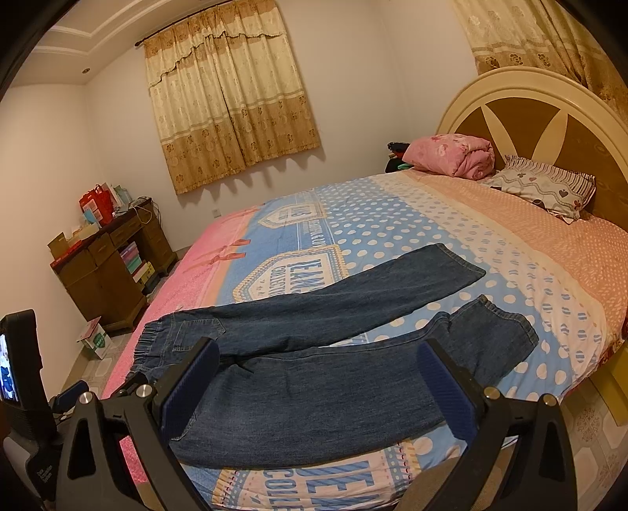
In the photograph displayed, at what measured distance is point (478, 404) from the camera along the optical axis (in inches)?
2.39

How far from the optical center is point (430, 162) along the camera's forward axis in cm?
129.2

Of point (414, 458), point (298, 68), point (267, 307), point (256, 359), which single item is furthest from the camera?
point (298, 68)

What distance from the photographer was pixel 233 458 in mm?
289

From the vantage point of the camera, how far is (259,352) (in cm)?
47.2

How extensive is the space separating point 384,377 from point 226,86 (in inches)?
98.64

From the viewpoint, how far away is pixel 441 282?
54.3 centimetres

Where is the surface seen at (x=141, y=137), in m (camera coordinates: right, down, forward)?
(-1.844, -1.403, 1.752)

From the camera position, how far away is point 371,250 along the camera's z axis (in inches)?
29.20

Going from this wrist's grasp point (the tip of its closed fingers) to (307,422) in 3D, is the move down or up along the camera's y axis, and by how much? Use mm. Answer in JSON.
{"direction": "down", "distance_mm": 209}

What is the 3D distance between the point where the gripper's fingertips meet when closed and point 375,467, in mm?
294

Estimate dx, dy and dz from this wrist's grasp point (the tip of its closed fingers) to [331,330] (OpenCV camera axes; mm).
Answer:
(31, 91, 372)

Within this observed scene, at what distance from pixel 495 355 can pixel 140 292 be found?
2278 mm

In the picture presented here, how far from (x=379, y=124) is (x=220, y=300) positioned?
7.499ft

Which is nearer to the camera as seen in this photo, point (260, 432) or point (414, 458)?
point (414, 458)

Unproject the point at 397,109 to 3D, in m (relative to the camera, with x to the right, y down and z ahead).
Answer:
(0.840, -1.658, 1.990)

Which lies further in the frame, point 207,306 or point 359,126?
point 359,126

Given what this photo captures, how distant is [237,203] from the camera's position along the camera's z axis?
7.697ft

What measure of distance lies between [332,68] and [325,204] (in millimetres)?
1685

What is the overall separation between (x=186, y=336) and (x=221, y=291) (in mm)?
205

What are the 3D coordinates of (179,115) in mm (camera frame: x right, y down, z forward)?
(-1339, -1509, 1714)

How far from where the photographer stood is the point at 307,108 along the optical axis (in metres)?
1.903

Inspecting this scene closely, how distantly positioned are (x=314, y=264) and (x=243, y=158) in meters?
1.802

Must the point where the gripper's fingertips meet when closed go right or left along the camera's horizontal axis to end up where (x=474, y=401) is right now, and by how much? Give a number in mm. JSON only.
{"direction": "right", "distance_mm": 55}

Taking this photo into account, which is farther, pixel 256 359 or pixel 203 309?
pixel 203 309

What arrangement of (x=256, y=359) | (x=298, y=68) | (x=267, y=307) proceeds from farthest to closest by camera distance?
(x=298, y=68) > (x=267, y=307) > (x=256, y=359)

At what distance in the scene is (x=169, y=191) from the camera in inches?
83.58
